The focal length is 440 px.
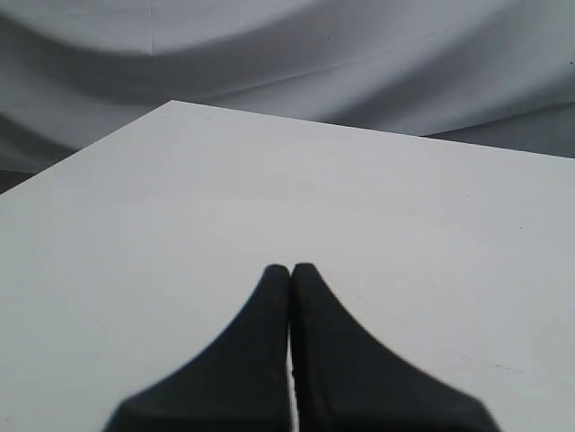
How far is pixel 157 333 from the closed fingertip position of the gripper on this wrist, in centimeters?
25.5

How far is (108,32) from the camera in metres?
1.028

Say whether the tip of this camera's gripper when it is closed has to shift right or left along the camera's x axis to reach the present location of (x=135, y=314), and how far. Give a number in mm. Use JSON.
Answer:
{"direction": "left", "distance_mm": 123}

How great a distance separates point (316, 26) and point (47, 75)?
736mm

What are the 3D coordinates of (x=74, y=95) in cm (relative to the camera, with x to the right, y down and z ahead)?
(-55.8, -26.4, 117.7)

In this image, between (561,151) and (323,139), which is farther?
(561,151)

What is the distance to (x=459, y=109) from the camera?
2.969 ft

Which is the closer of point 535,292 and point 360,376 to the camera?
point 360,376

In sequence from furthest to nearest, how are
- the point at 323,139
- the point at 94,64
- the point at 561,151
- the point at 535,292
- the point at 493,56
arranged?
1. the point at 94,64
2. the point at 561,151
3. the point at 493,56
4. the point at 323,139
5. the point at 535,292

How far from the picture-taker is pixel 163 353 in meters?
0.326

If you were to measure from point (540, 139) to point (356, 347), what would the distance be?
999 millimetres

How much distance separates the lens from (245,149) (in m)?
0.625

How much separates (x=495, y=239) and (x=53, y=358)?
16.09 inches

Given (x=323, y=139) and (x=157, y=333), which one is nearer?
(x=157, y=333)

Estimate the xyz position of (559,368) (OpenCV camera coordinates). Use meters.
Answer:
(0.197, 0.124, 0.322)

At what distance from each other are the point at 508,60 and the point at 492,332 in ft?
2.089

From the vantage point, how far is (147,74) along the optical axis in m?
1.061

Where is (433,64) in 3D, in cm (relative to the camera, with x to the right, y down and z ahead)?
(28.4, -25.3, 85.7)

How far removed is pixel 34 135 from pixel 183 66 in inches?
23.83

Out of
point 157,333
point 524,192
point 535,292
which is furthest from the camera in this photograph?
point 524,192

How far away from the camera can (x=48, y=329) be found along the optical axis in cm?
34.2

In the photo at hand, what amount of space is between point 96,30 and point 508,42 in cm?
87.5

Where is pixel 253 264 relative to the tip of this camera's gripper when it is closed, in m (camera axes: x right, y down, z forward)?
(-0.032, 0.032, 0.294)

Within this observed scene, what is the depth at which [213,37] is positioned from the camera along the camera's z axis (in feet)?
3.136

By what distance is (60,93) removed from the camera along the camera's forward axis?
3.892 feet

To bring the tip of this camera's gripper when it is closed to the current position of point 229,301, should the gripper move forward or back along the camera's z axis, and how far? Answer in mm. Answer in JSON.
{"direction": "forward", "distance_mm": 253}

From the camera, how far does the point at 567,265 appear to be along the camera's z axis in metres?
0.421
